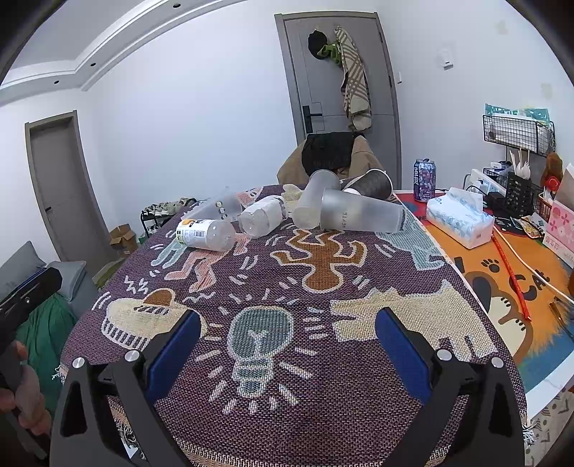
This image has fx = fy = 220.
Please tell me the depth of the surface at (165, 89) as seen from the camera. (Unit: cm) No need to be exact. 145 centimeters.
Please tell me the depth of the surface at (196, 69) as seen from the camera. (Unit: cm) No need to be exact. 137 centimeters.
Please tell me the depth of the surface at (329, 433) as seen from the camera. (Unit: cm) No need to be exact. 13 centimeters.
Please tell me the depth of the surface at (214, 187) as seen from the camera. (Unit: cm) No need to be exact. 194 centimeters.
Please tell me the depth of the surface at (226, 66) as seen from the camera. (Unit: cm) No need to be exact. 136 centimeters.
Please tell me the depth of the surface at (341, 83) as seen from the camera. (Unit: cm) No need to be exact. 138 centimeters.
